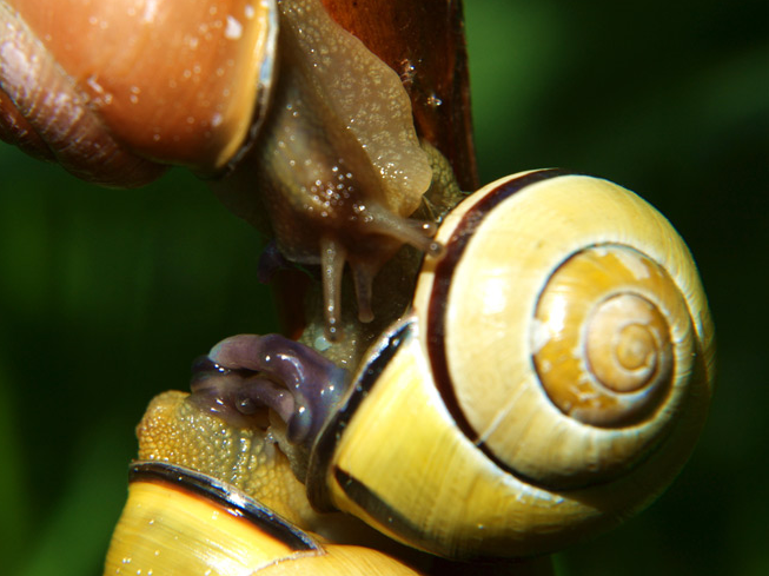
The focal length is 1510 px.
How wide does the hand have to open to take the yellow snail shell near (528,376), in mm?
Best guess: 22 mm.
